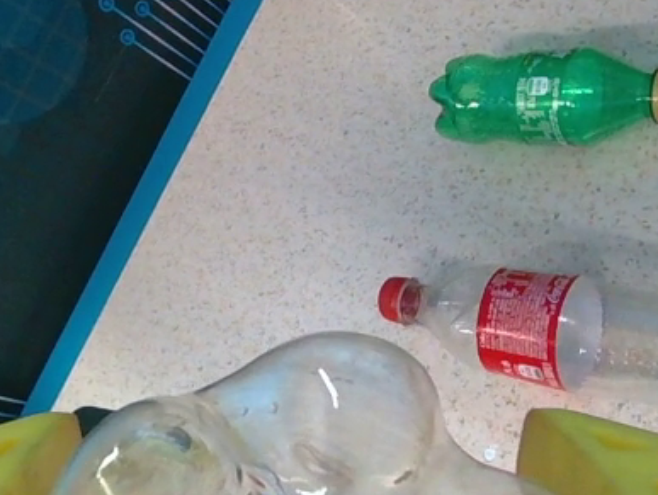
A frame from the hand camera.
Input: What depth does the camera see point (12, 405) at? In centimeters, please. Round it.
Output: 76cm
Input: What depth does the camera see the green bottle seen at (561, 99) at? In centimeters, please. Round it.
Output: 39cm
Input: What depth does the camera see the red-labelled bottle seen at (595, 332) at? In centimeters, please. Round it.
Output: 39cm
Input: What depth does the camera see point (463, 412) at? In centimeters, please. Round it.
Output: 43cm
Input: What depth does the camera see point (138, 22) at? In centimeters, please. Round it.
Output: 72cm
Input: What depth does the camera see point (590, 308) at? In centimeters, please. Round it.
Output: 38cm
